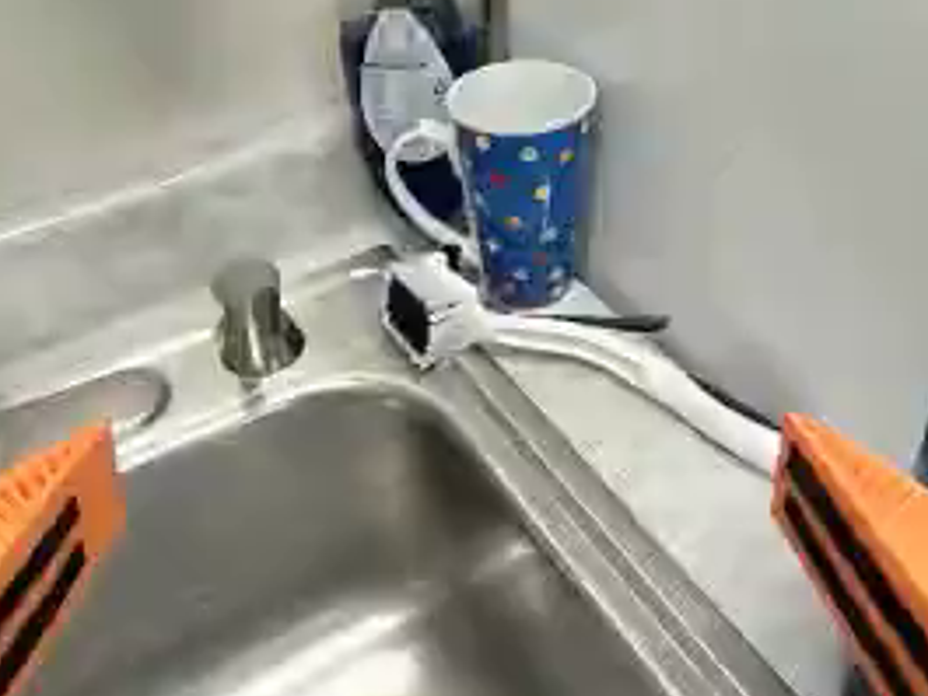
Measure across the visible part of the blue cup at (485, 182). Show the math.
Physical span ≈ 12.8 cm
Edges: (477, 266), (497, 64)
Span in the image = √((497 - 477)² + (266 - 64)²) = 203 px
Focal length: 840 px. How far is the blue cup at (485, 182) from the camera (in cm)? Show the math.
Depth = focal length × physical span / span in the image = 840 × 12.8 / 203 = 53.0 cm
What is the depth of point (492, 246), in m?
0.527
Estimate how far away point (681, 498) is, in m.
0.436
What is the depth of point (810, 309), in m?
0.402
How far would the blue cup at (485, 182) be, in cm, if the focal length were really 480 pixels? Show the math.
Depth = focal length × physical span / span in the image = 480 × 12.8 / 203 = 30.3 cm
